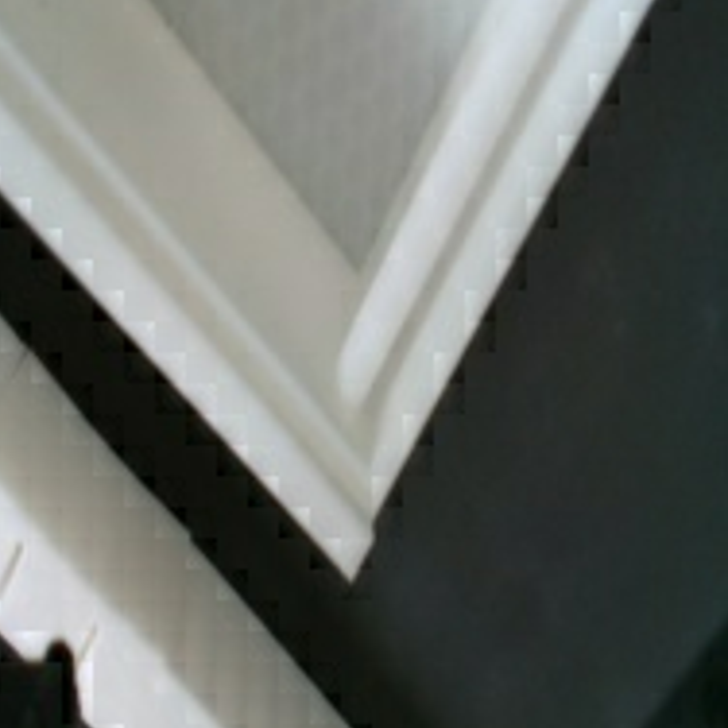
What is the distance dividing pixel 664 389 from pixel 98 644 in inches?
5.84

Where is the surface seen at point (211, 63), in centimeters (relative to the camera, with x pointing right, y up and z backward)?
(-3.5, 3.9, -14.0)

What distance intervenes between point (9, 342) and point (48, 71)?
0.074 meters

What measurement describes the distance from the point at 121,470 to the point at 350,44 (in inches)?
3.35

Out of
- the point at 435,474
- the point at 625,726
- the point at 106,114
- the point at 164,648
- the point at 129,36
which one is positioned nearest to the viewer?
the point at 106,114

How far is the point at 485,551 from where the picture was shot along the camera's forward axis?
6.96 inches

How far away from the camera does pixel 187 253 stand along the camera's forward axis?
3.77 inches

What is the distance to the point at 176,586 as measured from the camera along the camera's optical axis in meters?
0.157

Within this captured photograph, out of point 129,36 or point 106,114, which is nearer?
point 106,114

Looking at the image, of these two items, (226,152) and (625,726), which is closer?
(226,152)

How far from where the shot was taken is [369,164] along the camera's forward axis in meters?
0.147

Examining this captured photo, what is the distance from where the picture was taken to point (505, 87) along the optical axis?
0.093 m

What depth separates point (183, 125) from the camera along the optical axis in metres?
0.117

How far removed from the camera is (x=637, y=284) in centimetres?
15.9

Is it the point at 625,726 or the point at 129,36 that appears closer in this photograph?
the point at 129,36

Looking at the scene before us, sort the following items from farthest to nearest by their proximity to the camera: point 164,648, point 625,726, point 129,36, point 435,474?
1. point 625,726
2. point 435,474
3. point 164,648
4. point 129,36

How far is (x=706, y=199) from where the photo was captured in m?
0.154

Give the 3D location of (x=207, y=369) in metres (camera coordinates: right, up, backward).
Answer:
(-0.025, -0.001, -0.095)

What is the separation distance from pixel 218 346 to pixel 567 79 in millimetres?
57

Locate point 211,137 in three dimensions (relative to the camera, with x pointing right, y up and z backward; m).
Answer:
(-0.031, 0.026, -0.125)

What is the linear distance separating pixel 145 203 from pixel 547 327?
0.106 meters

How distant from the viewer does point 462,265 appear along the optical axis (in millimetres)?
100

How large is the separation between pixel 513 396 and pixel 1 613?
129 mm
